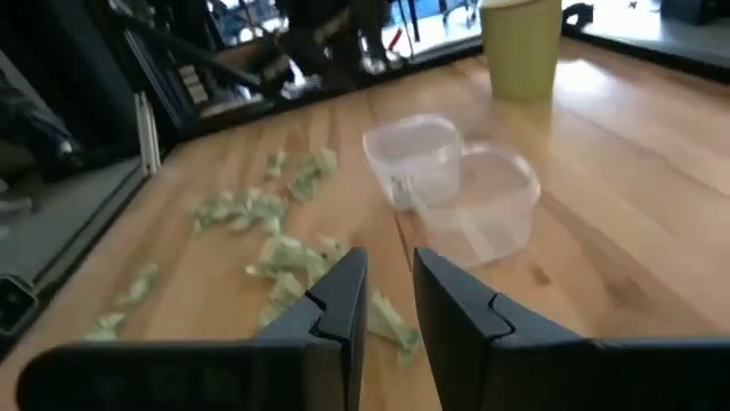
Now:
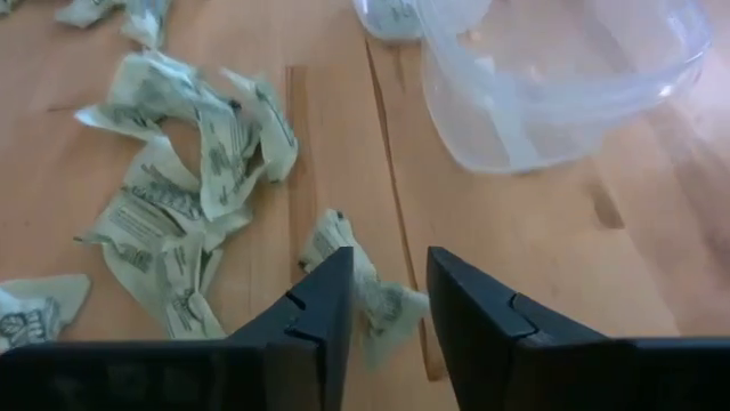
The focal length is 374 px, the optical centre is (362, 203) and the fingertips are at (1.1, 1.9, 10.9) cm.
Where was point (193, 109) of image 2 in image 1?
[303, 259]
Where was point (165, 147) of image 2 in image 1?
[291, 278]
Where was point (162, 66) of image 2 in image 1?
[286, 242]
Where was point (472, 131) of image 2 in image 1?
[454, 245]
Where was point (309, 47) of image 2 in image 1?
[363, 220]
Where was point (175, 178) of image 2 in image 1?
[296, 292]
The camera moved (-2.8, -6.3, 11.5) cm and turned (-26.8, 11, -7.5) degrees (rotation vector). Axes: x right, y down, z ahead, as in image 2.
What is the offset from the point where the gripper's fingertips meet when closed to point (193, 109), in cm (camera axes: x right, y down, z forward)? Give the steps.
Match in image 1: (303, 259)
Lens distortion: small
With the camera's turn undone = (303, 259) rotated by (26.8, -11, 7.5) degrees = (225, 63)
Parallax in y = 63 - 109 = -46 px
Pixels from centre = 63 - 203 = -140 px
Depth = (focal length * move down - pixels from centre * move ahead) / parallax = (374 * (-6.3) - (-140) * 11.5) / (-46) = (-2356.2 - (-1610)) / (-46) = -746.2 / (-46) = 16.2 cm
Right of the camera = (x - centre x) * depth / focal length = (193 - 362) * 16.2 / 374 = -7.3 cm
Down from the camera = (y - centre y) * depth / focal length = (109 - 203) * 16.2 / 374 = -4.1 cm
Offset = (right, down, depth) - fingertips = (-7.3, -4.1, 16.2) - (1.1, 1.9, 10.9) = (-8.4, -6.0, 5.3) cm
Between the fingers? no
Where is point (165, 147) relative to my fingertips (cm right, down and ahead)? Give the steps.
Match in image 1: (291, 278)
Lens distortion: small
With the camera's turn undone = (291, 278) rotated by (26.8, -11, 7.5) degrees = (211, 82)
Parallax in y = 82 - 147 = -65 px
Pixels from centre = 82 - 203 = -121 px
Depth = (focal length * move down - pixels from centre * move ahead) / parallax = (374 * (-6.3) - (-121) * 11.5) / (-65) = (-2356.2 - (-1391.5)) / (-65) = -964.7 / (-65) = 14.8 cm
Right of the camera = (x - centre x) * depth / focal length = (165 - 362) * 14.8 / 374 = -7.8 cm
Down from the camera = (y - centre y) * depth / focal length = (147 - 203) * 14.8 / 374 = -2.2 cm
Offset = (right, down, depth) - fingertips = (-7.8, -2.2, 14.8) - (1.1, 1.9, 10.9) = (-8.9, -4.1, 3.9) cm
Between the fingers? no
